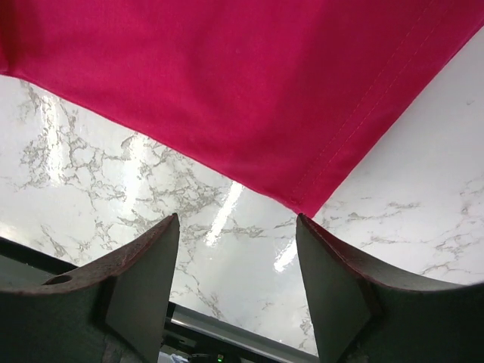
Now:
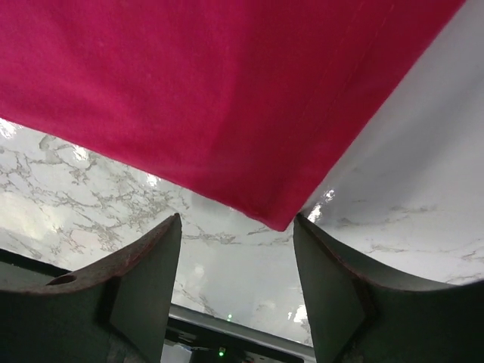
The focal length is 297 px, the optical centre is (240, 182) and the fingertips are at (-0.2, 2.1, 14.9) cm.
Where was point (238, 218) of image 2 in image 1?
[270, 212]
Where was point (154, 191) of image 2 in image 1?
[207, 187]
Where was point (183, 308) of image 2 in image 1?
[189, 311]
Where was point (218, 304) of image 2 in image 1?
[228, 303]
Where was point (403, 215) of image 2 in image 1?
[396, 210]
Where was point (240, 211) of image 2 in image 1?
[280, 202]
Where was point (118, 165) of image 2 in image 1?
[184, 163]
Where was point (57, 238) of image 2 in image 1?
[92, 233]
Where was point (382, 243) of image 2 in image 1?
[379, 235]
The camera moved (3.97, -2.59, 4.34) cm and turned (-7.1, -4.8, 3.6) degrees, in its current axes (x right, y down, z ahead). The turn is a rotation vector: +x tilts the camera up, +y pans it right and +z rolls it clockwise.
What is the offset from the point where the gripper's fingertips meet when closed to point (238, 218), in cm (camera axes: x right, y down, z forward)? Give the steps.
In image 1: (270, 212)
Lens distortion: small
With the camera's turn undone = (270, 212) rotated by (7.1, 4.8, -3.6) degrees = (296, 172)
Parallax in x = 296 − 238 = 58 px
Pixels from centre = 296 − 240 = 56 px
Depth = (focal length × move right − pixels from centre × move ahead) ÷ parallax = (297 × 3.97 − 56 × 4.34) ÷ 58 = (1179.09 − 243.04) ÷ 58 = 936.05 ÷ 58 = 16.1 cm
Right of the camera = (x − centre x) × depth ÷ focal length = (238 − 240) × 16.1 ÷ 297 = -0.1 cm
Down from the camera = (y − centre y) × depth ÷ focal length = (218 − 182) × 16.1 ÷ 297 = 2.0 cm
Offset = (right, down, depth) − fingertips = (-0.1, 2.0, 16.1) − (-0.2, 2.1, 14.9) = (0.1, -0.1, 1.2) cm
Between the fingers? maybe
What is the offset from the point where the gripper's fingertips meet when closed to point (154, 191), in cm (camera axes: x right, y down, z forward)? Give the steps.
In image 1: (207, 187)
Lens distortion: small
With the camera's turn undone = (207, 187) rotated by (7.1, 4.8, -3.6) degrees = (231, 151)
Parallax in x = 231 − 154 = 77 px
Pixels from centre = 231 − 240 = -9 px
Depth = (focal length × move right − pixels from centre × move ahead) ÷ parallax = (297 × 3.97 − (-9) × 4.34) ÷ 77 = (1179.09 − (-39.06)) ÷ 77 = 1218.15 ÷ 77 = 15.8 cm
Right of the camera = (x − centre x) × depth ÷ focal length = (154 − 240) × 15.8 ÷ 297 = -4.6 cm
Down from the camera = (y − centre y) × depth ÷ focal length = (191 − 182) × 15.8 ÷ 297 = 0.5 cm
Offset = (right, down, depth) − fingertips = (-4.6, 0.5, 15.8) − (-0.2, 2.1, 14.9) = (-4.4, -1.6, 0.9) cm
Between the fingers? no
